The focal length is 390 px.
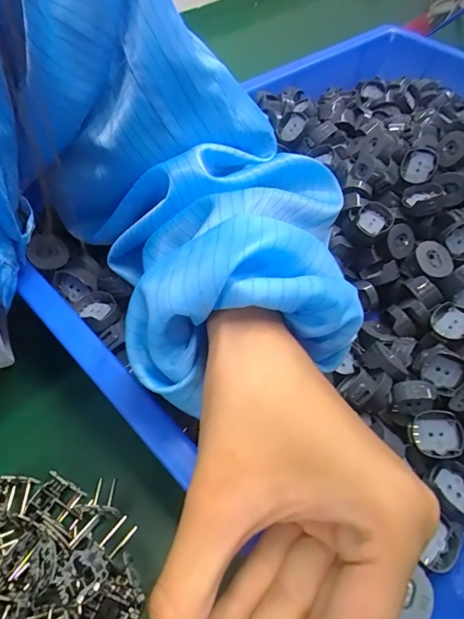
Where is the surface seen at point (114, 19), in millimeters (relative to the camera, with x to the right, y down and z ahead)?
(-52, -130, 176)

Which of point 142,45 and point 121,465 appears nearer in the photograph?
point 142,45

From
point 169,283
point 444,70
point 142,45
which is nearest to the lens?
point 169,283

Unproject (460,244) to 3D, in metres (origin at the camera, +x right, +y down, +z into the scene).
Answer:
(0.161, -0.045, 0.276)

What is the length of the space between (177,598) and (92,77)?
8.18 inches

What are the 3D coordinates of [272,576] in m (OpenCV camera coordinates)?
(0.013, 0.085, 0.125)

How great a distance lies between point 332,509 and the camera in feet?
0.35

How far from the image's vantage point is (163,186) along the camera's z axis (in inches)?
8.13

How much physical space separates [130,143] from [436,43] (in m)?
0.44

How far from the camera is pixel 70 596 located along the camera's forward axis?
0.600 feet

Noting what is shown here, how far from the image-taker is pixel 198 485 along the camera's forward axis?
0.12 m

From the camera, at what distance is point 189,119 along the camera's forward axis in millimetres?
209

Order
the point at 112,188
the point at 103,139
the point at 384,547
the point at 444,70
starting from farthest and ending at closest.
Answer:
the point at 444,70
the point at 112,188
the point at 103,139
the point at 384,547

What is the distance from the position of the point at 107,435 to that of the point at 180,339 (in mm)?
132

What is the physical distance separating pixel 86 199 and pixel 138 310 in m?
0.13

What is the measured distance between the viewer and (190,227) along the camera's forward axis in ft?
0.61

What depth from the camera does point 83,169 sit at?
223 mm

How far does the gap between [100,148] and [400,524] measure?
0.694ft

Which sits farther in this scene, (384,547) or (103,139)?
(103,139)

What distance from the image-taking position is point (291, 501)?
111 millimetres

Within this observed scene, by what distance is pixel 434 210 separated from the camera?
0.29 metres

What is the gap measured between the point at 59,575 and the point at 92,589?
0.02 metres

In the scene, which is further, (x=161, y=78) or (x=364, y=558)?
(x=161, y=78)
